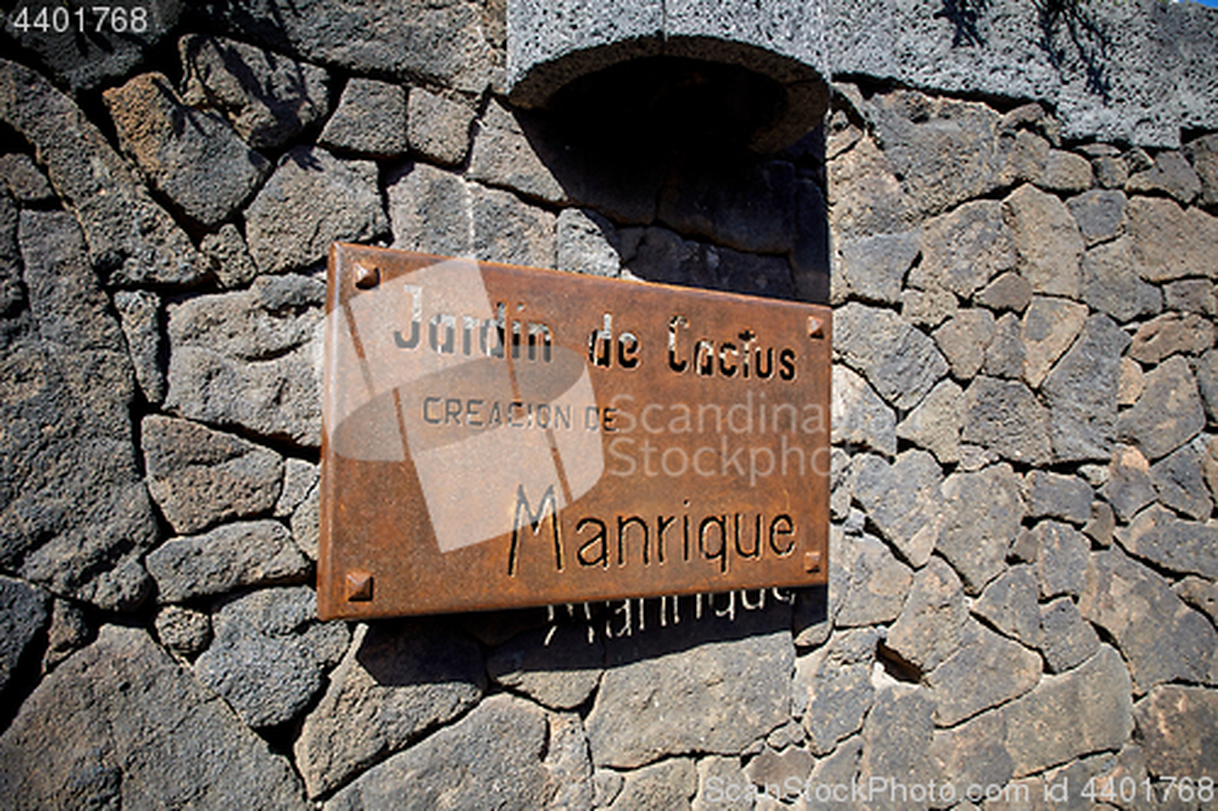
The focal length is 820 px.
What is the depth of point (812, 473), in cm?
148.0
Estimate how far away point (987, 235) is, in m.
1.736
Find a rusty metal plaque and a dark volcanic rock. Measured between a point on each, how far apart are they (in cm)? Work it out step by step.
Rusty metal plaque: at (561, 439), depth: about 127.2 cm
Dark volcanic rock: at (693, 690), depth: about 143.2 cm
Offset in the image plane: about 49.7 cm
Depth offset = 143.2 - 127.2 = 16.0 cm
Total distance = sqrt(offset in the image plane^2 + depth offset^2) = sqrt(49.7^2 + 16.0^2) = 52.2 cm
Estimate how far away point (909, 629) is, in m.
1.623
